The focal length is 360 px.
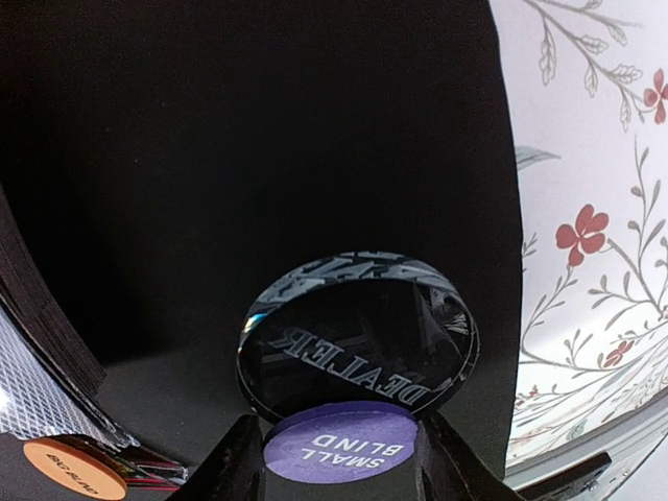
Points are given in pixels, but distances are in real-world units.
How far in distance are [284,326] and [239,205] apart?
0.088 feet

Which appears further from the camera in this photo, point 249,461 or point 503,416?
point 503,416

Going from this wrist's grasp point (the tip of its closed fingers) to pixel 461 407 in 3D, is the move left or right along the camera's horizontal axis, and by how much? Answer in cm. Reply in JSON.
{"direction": "right", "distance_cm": 4.2}

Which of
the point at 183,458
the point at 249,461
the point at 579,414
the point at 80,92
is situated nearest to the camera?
the point at 80,92

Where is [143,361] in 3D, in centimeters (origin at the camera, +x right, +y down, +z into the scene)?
(-5.3, 3.1, 8.5)

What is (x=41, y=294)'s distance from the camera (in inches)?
2.46

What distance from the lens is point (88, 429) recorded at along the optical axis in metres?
0.064

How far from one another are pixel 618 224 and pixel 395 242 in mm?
70

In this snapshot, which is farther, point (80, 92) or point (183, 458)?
point (183, 458)

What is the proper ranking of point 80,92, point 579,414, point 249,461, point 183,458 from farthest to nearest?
point 579,414
point 183,458
point 249,461
point 80,92

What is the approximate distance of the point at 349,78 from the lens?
0.058 m

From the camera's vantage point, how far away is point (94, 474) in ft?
0.316

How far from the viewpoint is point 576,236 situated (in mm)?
81

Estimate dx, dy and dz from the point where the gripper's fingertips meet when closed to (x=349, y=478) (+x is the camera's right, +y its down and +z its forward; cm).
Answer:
(0.3, 2.2, 0.5)

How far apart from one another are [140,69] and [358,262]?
5.8 cm

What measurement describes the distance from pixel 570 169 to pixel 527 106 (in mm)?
21

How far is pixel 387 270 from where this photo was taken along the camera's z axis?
7.3 centimetres

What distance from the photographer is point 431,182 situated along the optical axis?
0.228 ft

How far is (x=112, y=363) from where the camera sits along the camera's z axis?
85 millimetres

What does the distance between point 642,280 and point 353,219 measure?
109 millimetres

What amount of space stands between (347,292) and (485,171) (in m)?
0.039

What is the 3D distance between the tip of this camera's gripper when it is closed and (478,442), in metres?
0.073

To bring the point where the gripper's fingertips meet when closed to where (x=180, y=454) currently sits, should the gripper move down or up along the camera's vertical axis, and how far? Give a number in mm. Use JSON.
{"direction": "down", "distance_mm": 26}

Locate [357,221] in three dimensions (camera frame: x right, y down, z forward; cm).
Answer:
(0.4, -0.5, 7.2)

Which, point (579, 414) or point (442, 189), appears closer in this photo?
point (442, 189)

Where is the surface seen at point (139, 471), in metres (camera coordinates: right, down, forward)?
(-0.076, 0.086, 0.104)

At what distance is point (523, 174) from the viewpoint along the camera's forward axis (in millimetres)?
71
